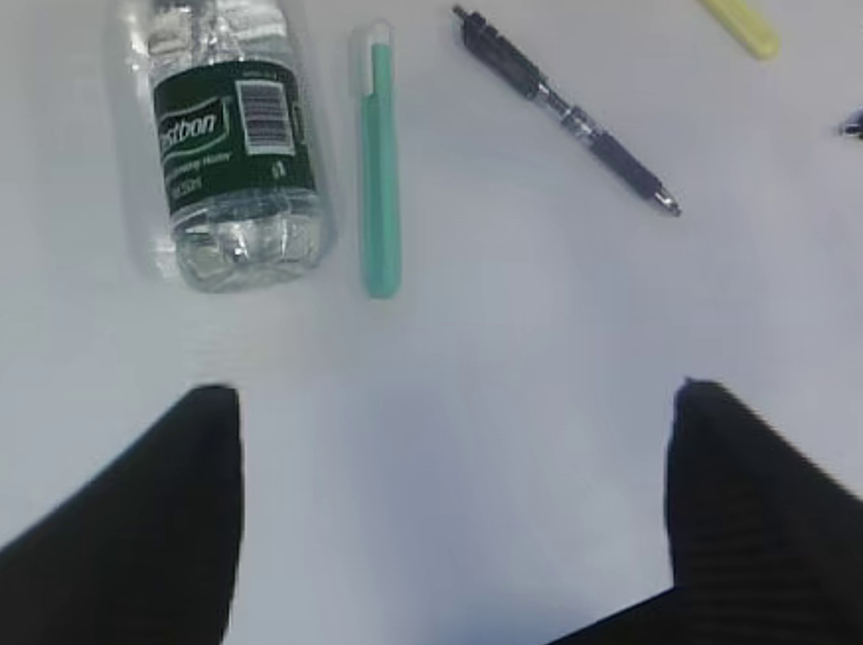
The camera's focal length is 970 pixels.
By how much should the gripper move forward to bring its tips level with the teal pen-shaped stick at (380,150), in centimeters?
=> 31.6
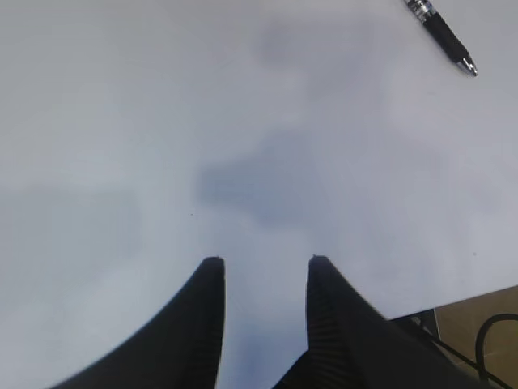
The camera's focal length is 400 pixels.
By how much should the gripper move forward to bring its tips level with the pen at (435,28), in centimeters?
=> 20.5
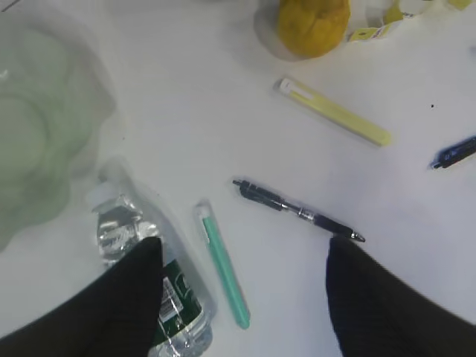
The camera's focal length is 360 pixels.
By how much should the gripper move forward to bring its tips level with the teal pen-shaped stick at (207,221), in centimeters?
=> 22.1
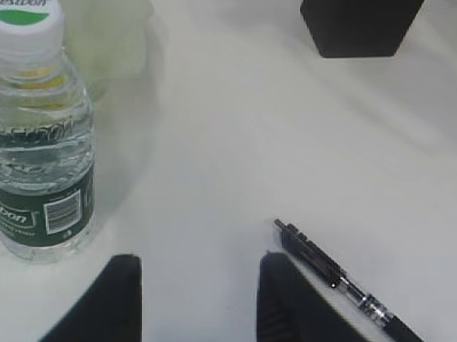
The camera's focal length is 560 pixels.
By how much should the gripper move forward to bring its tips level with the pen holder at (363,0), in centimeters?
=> 37.5
